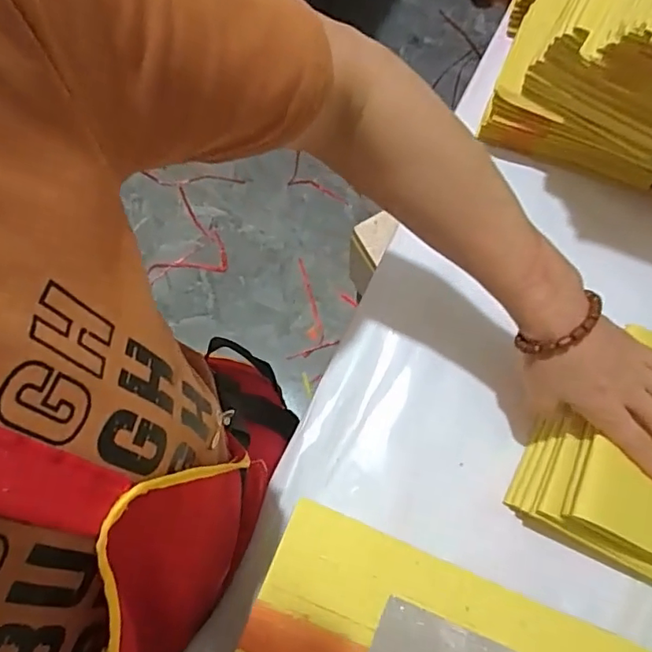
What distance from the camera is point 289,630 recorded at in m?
0.294

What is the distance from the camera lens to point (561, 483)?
40.3cm

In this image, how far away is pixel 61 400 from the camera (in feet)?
0.571

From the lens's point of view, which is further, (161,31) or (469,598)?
(469,598)

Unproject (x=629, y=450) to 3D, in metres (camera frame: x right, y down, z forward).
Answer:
(0.212, 0.089, 0.384)

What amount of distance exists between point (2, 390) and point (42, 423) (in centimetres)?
1.7

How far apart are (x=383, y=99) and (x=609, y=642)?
1.072 feet

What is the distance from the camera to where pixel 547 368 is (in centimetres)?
37.4

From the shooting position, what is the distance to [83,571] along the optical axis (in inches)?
7.51

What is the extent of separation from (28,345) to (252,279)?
4.222 feet

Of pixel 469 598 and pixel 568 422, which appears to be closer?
pixel 469 598

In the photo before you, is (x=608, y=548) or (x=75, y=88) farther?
(x=608, y=548)

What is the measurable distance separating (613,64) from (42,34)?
37.5 centimetres

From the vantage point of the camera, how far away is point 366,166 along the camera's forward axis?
322 mm

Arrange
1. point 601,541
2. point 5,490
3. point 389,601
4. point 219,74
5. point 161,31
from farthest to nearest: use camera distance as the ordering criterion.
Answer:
point 601,541
point 389,601
point 219,74
point 161,31
point 5,490

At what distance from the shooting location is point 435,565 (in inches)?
12.35

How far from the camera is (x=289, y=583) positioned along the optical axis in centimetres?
30.4

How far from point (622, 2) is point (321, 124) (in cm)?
24.1

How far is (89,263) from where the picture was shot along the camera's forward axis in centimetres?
19.1

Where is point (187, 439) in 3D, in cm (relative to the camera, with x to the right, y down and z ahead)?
(-6.2, 5.2, 23.6)

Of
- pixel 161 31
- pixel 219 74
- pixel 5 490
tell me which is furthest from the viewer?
pixel 219 74

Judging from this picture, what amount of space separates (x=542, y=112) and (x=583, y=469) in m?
0.296

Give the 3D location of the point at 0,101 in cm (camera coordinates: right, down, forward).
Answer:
(-9.2, -6.2, 15.8)
